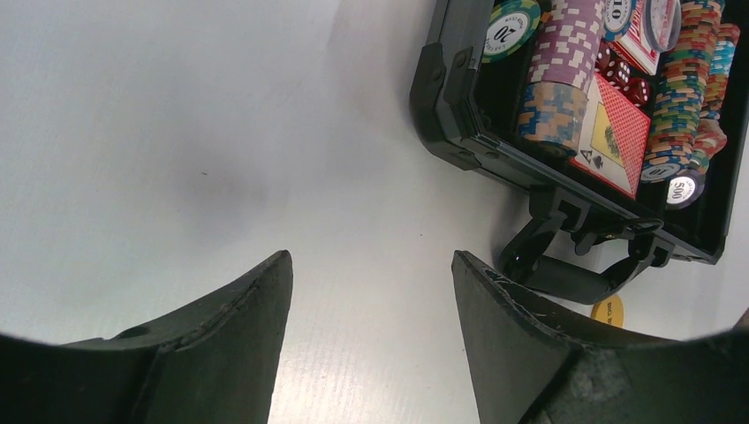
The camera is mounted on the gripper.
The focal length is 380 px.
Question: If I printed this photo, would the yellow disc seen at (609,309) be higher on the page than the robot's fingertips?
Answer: No.

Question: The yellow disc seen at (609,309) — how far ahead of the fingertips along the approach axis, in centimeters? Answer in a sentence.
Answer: Counting only the direction the gripper points, the yellow disc seen at (609,309) is ahead of the jaw tips by 5.9 cm.

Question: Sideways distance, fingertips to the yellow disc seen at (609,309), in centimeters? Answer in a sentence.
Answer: Measured sideways from the fingers, the position of the yellow disc seen at (609,309) is 20.1 cm to the right.

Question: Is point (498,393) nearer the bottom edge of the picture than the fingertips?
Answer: Yes.

